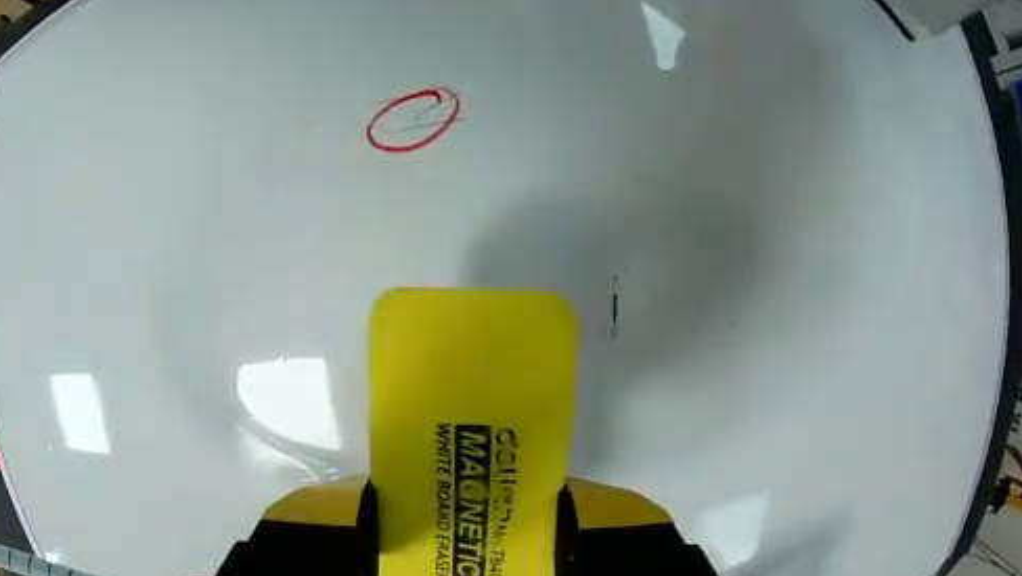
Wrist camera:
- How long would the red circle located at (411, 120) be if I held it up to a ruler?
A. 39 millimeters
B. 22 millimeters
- A
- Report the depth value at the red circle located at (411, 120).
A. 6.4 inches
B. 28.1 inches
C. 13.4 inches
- A
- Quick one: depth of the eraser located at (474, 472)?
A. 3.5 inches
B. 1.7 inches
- A
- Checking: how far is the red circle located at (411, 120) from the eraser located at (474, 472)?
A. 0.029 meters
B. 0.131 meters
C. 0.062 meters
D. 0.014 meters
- B
